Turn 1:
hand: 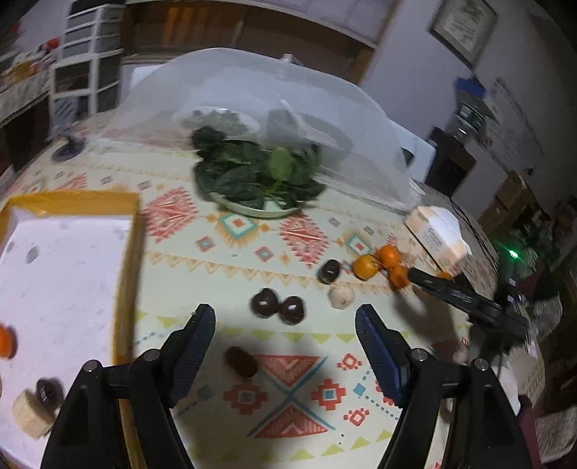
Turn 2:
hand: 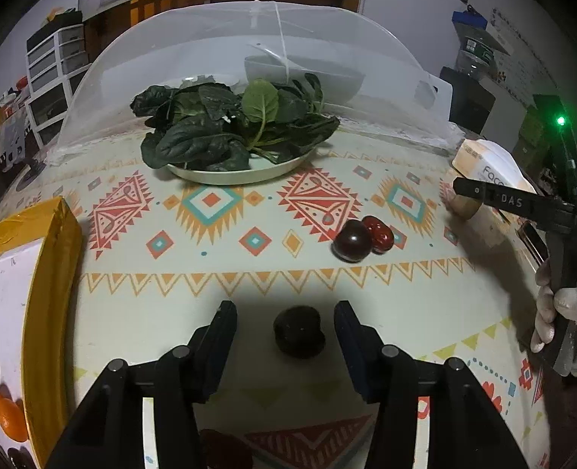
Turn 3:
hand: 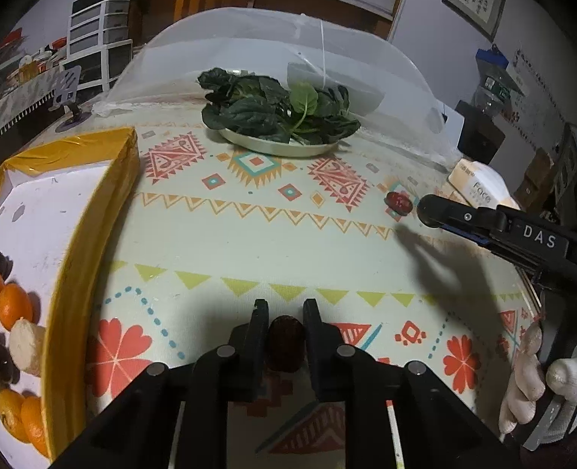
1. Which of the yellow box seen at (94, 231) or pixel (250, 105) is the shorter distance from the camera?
yellow box seen at (94, 231)
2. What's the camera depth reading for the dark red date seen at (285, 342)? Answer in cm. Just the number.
10.8
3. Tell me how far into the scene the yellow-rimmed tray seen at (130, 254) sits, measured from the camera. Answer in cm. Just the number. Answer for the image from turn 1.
18.0
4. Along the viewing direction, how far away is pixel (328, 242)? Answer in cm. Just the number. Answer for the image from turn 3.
18.3
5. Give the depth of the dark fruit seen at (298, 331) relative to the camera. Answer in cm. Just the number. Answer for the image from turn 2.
10.2
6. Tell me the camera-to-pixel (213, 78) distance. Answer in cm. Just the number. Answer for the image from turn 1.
37.2
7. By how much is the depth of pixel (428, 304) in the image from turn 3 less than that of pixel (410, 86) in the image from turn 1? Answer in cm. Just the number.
98.1
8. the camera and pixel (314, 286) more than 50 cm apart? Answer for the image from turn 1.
no
